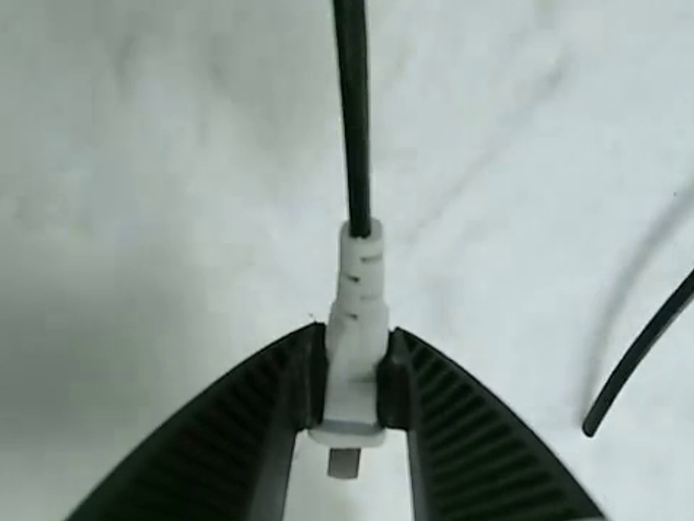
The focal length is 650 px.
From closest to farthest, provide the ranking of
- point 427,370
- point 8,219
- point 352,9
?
point 352,9 < point 427,370 < point 8,219

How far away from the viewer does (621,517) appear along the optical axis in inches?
8.19

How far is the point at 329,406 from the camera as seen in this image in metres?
0.132

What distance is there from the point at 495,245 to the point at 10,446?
162 millimetres

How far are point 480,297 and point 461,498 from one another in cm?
10.4

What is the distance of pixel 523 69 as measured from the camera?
16.6 cm

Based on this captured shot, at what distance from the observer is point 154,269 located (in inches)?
7.52

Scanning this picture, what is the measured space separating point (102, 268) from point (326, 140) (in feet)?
0.244

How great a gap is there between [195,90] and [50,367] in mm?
96

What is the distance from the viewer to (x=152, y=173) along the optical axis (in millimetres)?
182

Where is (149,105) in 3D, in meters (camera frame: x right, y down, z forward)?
(-0.052, -0.041, 0.176)

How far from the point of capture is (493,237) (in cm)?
18.2

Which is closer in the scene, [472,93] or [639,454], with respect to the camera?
[472,93]

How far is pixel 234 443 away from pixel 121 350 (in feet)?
0.373

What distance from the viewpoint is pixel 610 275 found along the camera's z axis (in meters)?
0.183

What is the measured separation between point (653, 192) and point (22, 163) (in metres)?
0.171

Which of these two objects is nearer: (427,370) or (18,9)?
(427,370)

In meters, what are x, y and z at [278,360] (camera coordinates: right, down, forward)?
(-0.012, 0.018, 0.120)

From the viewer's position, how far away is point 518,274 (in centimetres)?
18.5

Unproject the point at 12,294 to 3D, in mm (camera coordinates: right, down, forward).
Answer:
(-96, 10, 196)

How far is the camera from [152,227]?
0.614ft

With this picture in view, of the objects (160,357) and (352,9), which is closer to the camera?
(352,9)

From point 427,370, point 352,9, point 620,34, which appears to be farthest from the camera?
point 620,34
